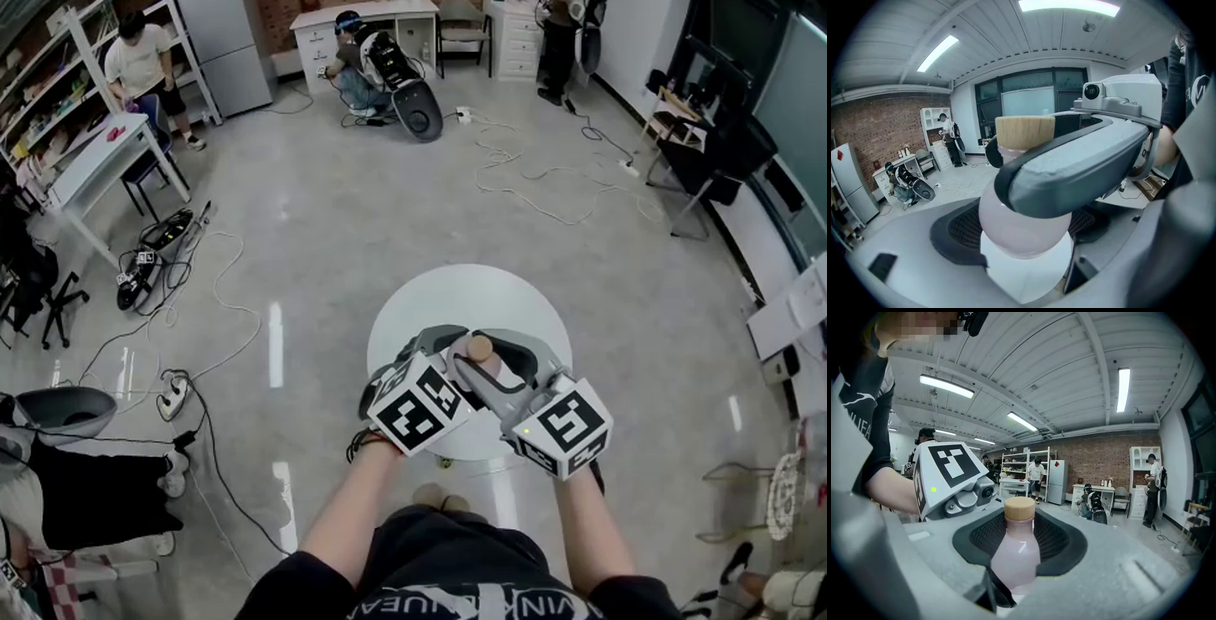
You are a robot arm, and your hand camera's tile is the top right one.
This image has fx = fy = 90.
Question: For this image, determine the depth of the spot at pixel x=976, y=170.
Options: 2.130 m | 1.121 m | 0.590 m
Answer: 2.130 m

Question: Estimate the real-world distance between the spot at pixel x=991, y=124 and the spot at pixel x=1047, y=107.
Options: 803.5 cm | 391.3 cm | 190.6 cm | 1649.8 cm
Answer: 190.6 cm

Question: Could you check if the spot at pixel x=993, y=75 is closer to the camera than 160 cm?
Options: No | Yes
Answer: No

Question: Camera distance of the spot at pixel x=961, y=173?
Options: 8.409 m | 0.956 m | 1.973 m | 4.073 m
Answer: 1.973 m

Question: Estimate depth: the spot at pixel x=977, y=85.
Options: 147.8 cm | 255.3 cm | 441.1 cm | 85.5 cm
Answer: 255.3 cm

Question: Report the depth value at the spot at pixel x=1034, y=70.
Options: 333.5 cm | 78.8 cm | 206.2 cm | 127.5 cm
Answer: 206.2 cm

